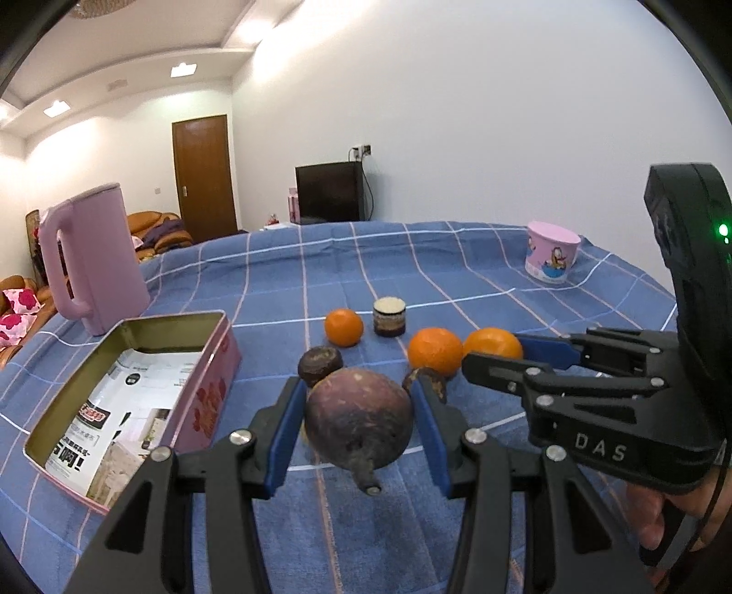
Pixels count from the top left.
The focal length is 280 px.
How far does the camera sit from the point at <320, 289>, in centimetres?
37.9 centimeters.

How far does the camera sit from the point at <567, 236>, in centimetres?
36.8 centimeters.

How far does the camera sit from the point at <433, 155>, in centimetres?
124.3 centimeters.

